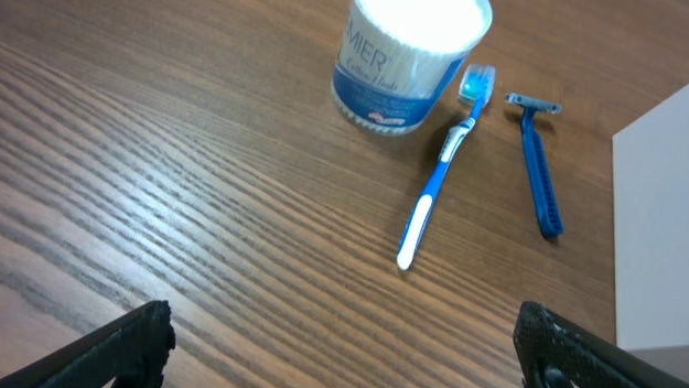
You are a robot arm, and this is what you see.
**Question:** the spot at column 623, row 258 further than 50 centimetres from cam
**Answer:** nope

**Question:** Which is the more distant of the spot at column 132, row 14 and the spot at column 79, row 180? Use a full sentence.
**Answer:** Checking the spot at column 132, row 14 against the spot at column 79, row 180, the farther from the camera turns out to be the spot at column 132, row 14.

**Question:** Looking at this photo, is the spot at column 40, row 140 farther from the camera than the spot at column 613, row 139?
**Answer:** nope

